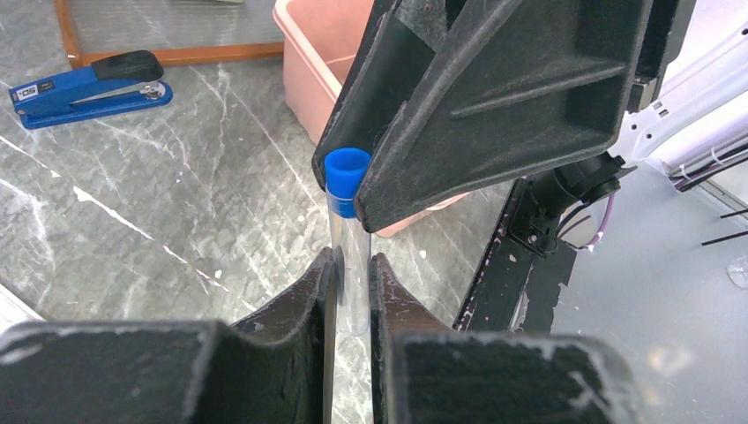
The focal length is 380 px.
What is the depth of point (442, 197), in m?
0.105
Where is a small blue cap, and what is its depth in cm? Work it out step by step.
Position in the image: (347, 161)
Edges: (333, 210), (350, 147)
Apparent span = sqrt((350 - 333)**2 + (210 - 147)**2) = 65 px
Physical span ~ 1.8 cm
Depth = focal length * physical span / apparent span = 380 * 1.8 / 65 = 10.5 cm
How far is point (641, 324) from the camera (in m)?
0.543
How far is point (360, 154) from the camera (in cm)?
10.5
